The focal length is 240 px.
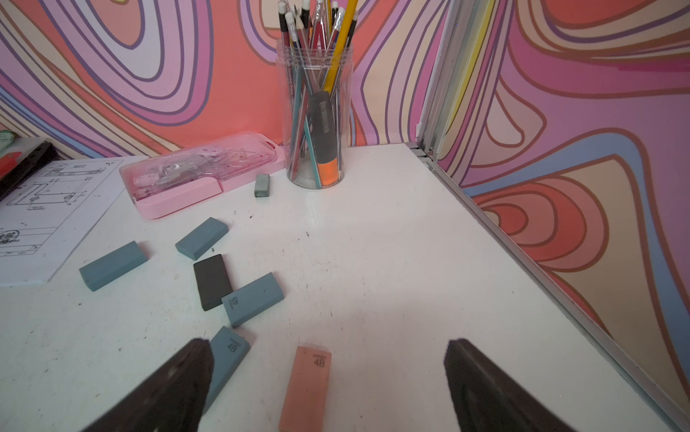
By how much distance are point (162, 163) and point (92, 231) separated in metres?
0.113

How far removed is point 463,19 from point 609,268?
36.9cm

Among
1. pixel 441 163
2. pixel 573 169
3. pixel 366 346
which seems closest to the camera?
pixel 366 346

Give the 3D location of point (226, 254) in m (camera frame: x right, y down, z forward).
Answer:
(-0.109, 0.037, 0.246)

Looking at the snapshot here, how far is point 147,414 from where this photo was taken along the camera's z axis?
6.4 centimetres

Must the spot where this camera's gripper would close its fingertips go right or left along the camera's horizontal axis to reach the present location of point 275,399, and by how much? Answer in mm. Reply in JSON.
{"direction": "left", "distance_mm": 39}

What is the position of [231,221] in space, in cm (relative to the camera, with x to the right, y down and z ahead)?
(-11.9, 0.6, 28.2)

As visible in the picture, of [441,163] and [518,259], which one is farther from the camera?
[441,163]

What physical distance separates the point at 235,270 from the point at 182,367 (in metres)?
0.162

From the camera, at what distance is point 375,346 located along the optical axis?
18.9cm

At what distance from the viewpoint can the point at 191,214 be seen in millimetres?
287

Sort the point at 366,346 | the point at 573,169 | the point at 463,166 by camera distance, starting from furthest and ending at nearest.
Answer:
1. the point at 463,166
2. the point at 573,169
3. the point at 366,346

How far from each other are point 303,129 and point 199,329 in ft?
0.750

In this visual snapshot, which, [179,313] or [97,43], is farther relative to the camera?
[97,43]

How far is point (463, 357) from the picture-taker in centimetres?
8.4

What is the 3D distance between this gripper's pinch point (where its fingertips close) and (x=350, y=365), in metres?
0.098

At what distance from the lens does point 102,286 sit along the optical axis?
0.706 ft

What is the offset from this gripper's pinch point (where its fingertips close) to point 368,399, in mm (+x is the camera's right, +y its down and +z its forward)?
(23, 65, 68)

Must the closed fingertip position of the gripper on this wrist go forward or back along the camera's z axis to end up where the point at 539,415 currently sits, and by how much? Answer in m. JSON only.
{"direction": "back", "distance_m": 0.036}

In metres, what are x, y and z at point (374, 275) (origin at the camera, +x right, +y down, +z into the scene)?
(0.040, 0.055, 0.237)

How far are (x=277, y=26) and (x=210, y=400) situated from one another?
413mm

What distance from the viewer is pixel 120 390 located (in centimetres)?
16.0

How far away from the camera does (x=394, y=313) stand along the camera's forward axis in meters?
0.210

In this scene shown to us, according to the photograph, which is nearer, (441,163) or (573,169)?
(573,169)

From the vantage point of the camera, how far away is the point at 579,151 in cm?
26.5

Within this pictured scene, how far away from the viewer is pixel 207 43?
34.1 cm

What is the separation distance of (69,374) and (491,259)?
36.9cm
